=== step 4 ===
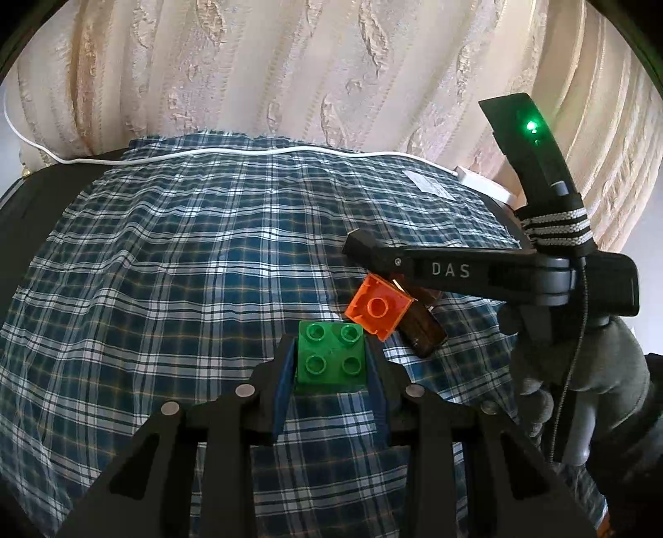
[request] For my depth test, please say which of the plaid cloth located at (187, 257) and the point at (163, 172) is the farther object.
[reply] The point at (163, 172)
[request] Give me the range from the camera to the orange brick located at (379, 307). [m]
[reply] 0.156 m
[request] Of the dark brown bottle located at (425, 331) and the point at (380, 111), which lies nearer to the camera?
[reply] The dark brown bottle located at (425, 331)
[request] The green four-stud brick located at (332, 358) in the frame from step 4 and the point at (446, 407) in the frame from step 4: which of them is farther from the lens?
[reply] The green four-stud brick located at (332, 358) in the frame from step 4
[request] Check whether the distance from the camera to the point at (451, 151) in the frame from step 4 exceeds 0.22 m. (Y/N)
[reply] Y
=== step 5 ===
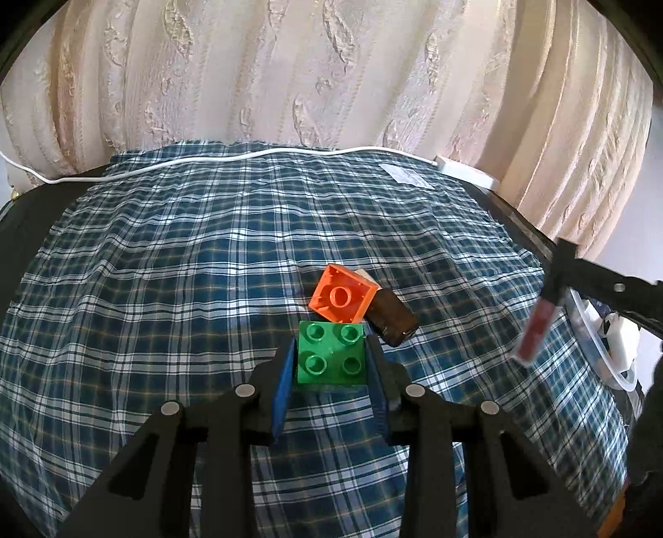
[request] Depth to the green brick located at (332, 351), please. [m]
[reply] 0.110 m
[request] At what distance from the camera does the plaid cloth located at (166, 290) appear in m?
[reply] 0.155 m
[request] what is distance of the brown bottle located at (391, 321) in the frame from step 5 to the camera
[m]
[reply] 0.155 m
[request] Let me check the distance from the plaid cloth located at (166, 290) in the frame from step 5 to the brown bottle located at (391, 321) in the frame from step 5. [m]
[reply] 0.156 m
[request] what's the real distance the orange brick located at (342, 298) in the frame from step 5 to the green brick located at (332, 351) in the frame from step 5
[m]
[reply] 0.049 m
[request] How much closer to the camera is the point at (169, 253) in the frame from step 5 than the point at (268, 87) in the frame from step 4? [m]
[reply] 0.115 m
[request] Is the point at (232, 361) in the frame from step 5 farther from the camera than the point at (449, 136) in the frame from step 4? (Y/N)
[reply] N
